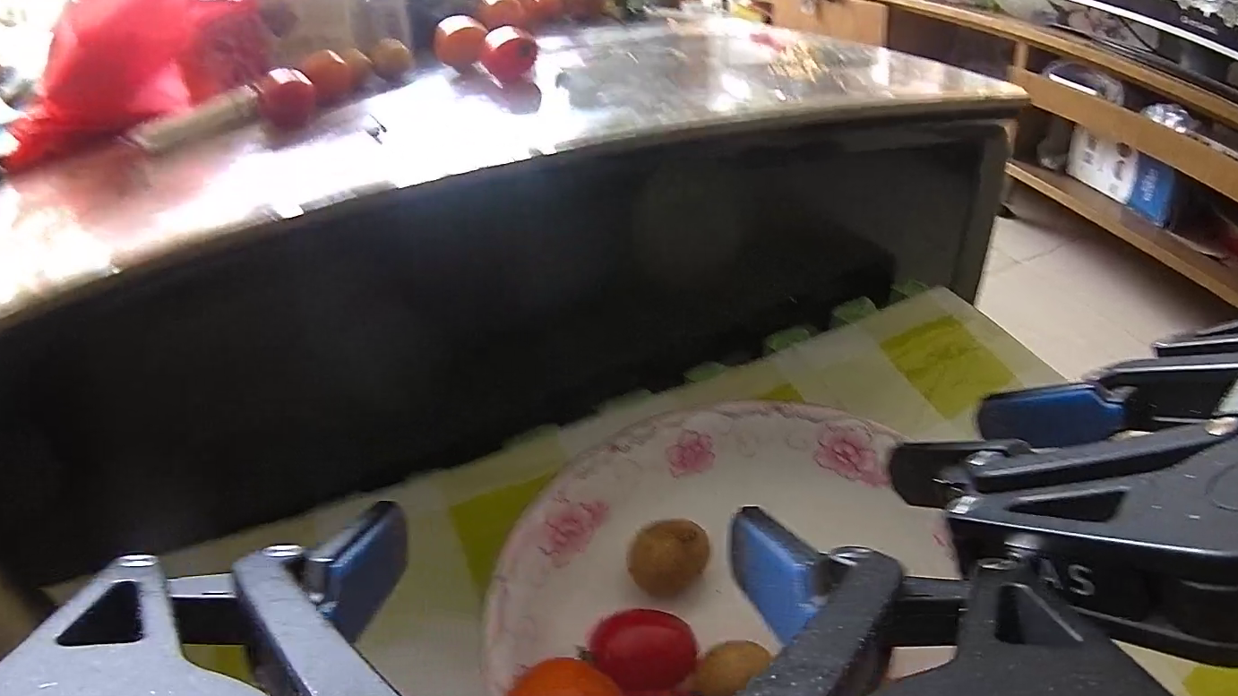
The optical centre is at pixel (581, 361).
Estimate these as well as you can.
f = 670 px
Question: With axes x right, y down, z forward, give the vector in inches that goes from the camera to the brown longan.
Answer: 1.3, 2.5, 8.3

